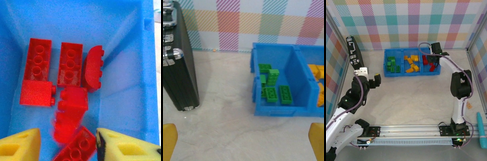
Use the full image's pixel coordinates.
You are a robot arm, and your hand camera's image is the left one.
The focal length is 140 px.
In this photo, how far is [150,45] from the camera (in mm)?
132

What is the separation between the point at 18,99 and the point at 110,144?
166 mm

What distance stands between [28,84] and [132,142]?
141 millimetres

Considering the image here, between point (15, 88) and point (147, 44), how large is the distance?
173 millimetres

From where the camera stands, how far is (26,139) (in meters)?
0.072

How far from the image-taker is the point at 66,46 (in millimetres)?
204

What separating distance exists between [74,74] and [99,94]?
5.0 centimetres

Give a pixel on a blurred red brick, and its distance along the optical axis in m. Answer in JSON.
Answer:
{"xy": [67, 126], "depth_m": 0.150}

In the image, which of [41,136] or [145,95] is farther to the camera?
[41,136]

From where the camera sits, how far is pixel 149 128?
0.365ft

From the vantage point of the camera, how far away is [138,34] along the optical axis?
0.139 meters

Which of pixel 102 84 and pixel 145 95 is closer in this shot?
pixel 145 95

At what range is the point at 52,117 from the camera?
201 mm

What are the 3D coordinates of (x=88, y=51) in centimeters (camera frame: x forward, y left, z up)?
(21.8, -1.1, 4.4)

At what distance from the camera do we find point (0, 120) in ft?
0.528

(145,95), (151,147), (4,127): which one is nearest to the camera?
(151,147)

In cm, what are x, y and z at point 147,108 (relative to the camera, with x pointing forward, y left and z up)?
(11.6, -5.1, -2.2)

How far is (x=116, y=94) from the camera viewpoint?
0.169 metres
